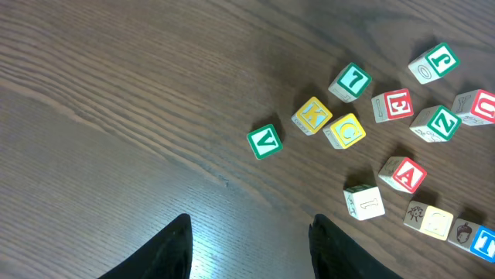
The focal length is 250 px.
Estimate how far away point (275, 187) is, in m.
0.297
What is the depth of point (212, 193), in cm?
29.6
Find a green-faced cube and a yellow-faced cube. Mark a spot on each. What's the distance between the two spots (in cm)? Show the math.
Green-faced cube: at (264, 139), depth ≈ 26.9 cm
Yellow-faced cube: at (312, 116), depth ≈ 27.1 cm
Gap in the image plane ≈ 5.7 cm
Depth gap = 27.1 - 26.9 = 0.2 cm
Distance = √(gap in the image plane² + depth gap²) = √(5.7² + 0.2²) = 5.7 cm
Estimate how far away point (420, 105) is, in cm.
30.3
